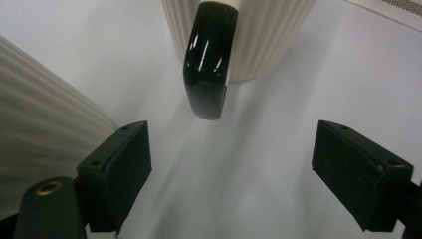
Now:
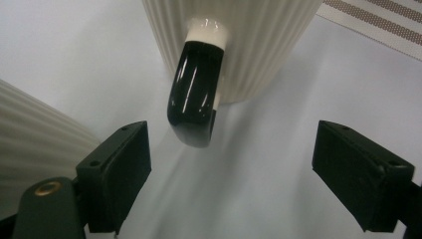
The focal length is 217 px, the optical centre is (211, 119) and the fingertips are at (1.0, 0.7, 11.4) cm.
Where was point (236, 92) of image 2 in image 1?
[246, 69]
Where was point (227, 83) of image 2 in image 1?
[238, 57]
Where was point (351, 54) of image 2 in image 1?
[365, 33]
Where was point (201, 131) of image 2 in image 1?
[215, 92]
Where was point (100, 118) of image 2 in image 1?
[111, 97]
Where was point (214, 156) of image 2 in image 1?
[220, 147]
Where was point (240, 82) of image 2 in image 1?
[250, 57]
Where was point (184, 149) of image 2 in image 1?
[190, 136]
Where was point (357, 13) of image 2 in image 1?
out of view
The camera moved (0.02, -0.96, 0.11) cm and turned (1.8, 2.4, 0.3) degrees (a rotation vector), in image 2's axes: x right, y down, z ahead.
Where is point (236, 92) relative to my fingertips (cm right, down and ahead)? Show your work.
Same point in image 1: (246, 69)
Lens distortion: small
Without the rotation = (246, 69) rotated by (-1.8, -2.4, -0.3) degrees = (236, 76)
Parallax in y = 76 − 92 = -16 px
Pixels from centre = 76 − 119 = -43 px
Depth = (focal length × move down − pixels from centre × move ahead) ÷ parallax = (217 × (-0.96) − (-43) × 0.11) ÷ (-16) = (-208.32 − (-4.73)) ÷ (-16) = -203.59 ÷ (-16) = 12.7 cm
Right of the camera = (x − centre x) × depth ÷ focal length = (236 − 211) × 12.7 ÷ 217 = 1.5 cm
Down from the camera = (y − centre y) × depth ÷ focal length = (92 − 119) × 12.7 ÷ 217 = -1.6 cm
Offset = (right, down, depth) − fingertips = (1.5, -1.6, 12.7) − (1.0, 0.7, 11.4) = (0.5, -2.3, 1.3) cm
If I closed now, would that point be between the fingertips? no
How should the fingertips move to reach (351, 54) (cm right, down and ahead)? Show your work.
Same point in image 1: (365, 33)
Lens distortion: small
Without the rotation = (365, 33) rotated by (-1.8, -2.4, -0.3) degrees = (350, 42)
Parallax in y = 42 − 54 = -12 px
Pixels from centre = 42 − 119 = -77 px
Depth = (focal length × move down − pixels from centre × move ahead) ÷ parallax = (217 × (-0.96) − (-77) × 0.11) ÷ (-12) = (-208.32 − (-8.47)) ÷ (-12) = -199.85 ÷ (-12) = 16.7 cm
Right of the camera ≈ 11.0 cm
Down from the camera ≈ -5.1 cm
Offset = (right, down, depth) − fingertips = (11.0, -5.1, 16.7) − (1.0, 0.7, 11.4) = (10.0, -5.8, 5.3) cm
If I closed now, would that point be between the fingertips? no
